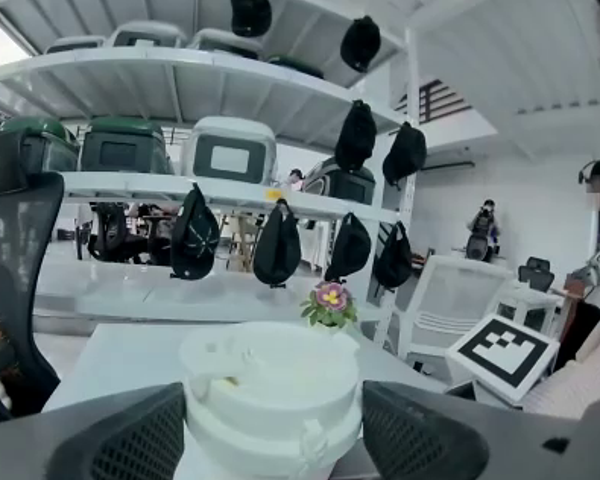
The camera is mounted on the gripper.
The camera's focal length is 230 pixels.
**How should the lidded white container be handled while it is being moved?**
Keep it upright and grip it gently.

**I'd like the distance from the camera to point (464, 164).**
The camera is 383.4 cm from point (464, 164).

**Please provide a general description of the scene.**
A gripper holds a white lidded container above a pale table in a bright indoor workspace. Behind it, a white shelving unit holds several bulky cases, and a number of dark caps hang from it. Chairs and a board with a black-and-white square pattern can be seen to the right.

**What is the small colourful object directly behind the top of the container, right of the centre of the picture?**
It is a pink flower with a yellow centre and green leaves.

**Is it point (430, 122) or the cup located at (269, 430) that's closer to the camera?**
That would be the cup located at (269, 430).

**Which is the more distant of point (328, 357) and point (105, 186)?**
point (105, 186)

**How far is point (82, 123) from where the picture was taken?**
The camera is 88.6 cm from point (82, 123).

